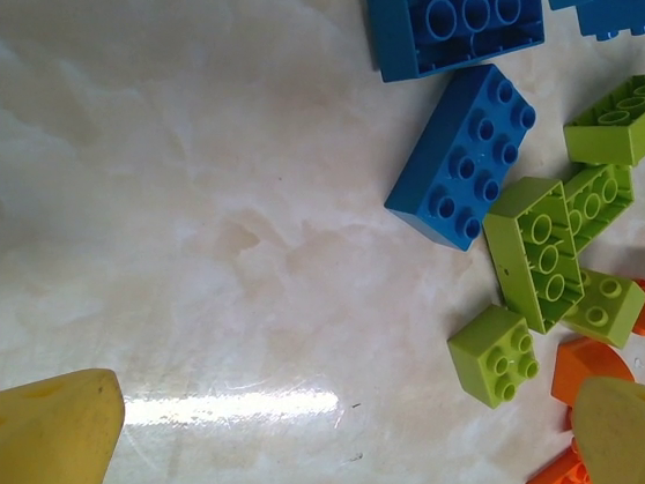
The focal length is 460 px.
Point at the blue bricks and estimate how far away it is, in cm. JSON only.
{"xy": [462, 155], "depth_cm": 16.3}
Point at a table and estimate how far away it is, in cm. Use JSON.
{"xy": [156, 181], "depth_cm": 13.1}
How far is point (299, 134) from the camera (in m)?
0.15
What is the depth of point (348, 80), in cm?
15.7
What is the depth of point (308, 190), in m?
0.16
